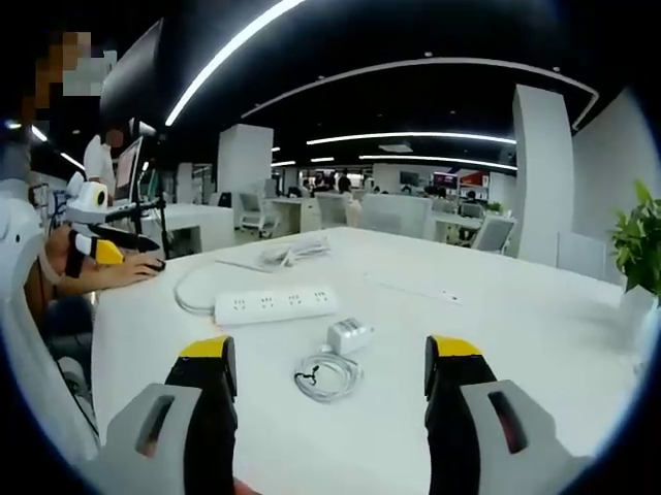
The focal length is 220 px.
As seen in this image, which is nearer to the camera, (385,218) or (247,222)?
(385,218)

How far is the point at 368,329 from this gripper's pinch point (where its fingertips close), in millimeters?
158

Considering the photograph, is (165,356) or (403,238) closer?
(165,356)

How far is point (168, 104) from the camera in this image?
2545 mm

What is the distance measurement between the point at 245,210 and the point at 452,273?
11.028 ft

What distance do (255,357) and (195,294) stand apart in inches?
9.32

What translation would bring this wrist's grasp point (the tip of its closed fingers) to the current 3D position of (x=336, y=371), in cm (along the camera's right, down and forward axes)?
(-0.4, 9.1, 9.8)

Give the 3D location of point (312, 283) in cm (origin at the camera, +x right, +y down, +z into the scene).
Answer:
(-3.9, 8.1, 48.3)

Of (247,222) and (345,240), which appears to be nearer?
(345,240)

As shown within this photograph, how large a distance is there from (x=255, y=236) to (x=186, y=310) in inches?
121.92

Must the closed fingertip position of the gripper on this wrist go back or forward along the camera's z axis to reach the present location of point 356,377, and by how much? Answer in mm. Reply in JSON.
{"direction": "forward", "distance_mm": 86}

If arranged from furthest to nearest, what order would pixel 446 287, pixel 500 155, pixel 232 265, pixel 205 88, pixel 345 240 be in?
pixel 500 155 > pixel 205 88 > pixel 345 240 > pixel 232 265 > pixel 446 287

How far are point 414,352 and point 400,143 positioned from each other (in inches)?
206.82

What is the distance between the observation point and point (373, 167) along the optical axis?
15.641ft

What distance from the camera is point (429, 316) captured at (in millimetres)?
347

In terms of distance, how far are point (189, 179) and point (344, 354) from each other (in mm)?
5714

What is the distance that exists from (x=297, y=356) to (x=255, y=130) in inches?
200.61

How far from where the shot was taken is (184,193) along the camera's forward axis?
437.2cm

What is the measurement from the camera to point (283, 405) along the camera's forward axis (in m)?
0.17

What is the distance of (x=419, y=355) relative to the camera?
252 mm

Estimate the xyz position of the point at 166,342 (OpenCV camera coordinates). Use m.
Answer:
(-0.240, 0.141, 0.231)

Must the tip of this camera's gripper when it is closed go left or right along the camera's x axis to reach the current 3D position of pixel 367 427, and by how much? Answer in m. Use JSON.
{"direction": "right", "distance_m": 0.024}

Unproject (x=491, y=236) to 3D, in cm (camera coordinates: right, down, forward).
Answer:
(120.5, -7.8, 130.4)

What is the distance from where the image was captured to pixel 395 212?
3.984 feet

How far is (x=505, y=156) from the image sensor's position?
3465 mm

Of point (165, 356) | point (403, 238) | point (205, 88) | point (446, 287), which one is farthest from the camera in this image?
point (205, 88)

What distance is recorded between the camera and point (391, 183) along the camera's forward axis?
4.74 metres
